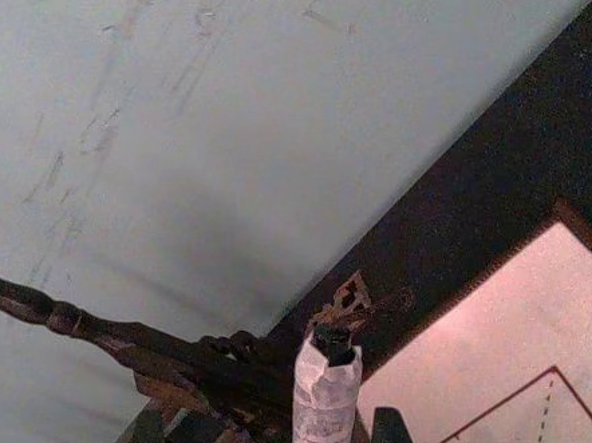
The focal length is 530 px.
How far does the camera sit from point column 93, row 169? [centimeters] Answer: Around 28 cm
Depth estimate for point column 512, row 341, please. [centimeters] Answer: Around 23 cm
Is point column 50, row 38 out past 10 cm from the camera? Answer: Yes
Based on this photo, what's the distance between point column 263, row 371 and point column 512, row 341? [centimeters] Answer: Around 11 cm
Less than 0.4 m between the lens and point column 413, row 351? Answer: Yes
